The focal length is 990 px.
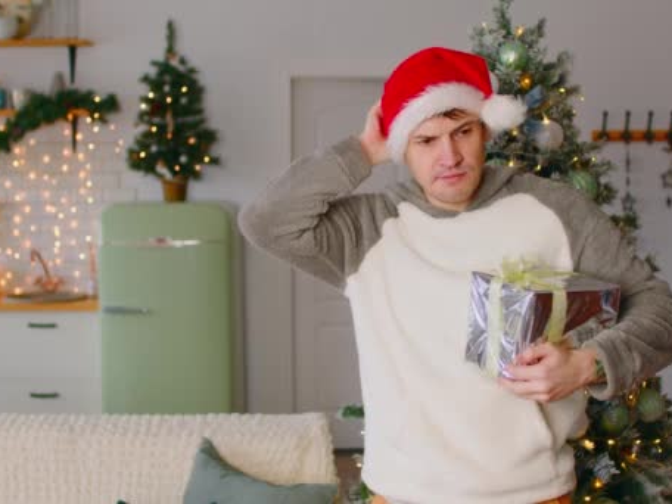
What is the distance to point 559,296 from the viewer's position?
1.41 metres

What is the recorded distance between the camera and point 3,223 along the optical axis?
5611 millimetres

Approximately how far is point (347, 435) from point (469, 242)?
164 inches

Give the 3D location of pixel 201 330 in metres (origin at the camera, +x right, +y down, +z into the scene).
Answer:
(-0.68, 0.40, 5.06)

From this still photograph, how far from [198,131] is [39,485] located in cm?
280

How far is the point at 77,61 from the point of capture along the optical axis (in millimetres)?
5452

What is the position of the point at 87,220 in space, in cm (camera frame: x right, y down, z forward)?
(-139, -18, 557)

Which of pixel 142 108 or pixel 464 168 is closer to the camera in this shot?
pixel 464 168

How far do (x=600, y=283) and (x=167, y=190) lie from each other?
404 centimetres

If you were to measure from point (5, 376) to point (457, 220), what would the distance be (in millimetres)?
4109

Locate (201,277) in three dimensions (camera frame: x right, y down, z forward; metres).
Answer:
(-0.68, 0.13, 5.04)

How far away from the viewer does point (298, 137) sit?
218 inches

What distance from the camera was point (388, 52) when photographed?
5.44 m

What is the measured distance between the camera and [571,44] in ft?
17.9

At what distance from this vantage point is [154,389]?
5.07 metres

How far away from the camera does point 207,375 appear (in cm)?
509

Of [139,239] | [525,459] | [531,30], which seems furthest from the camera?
[139,239]

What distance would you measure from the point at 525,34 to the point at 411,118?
4.76ft

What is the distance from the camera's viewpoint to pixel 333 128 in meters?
5.53

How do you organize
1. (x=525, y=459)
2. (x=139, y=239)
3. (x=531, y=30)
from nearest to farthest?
1. (x=525, y=459)
2. (x=531, y=30)
3. (x=139, y=239)

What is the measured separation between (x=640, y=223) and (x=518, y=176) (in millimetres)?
4076

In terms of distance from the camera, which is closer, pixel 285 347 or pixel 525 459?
pixel 525 459

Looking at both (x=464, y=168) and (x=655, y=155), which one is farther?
(x=655, y=155)
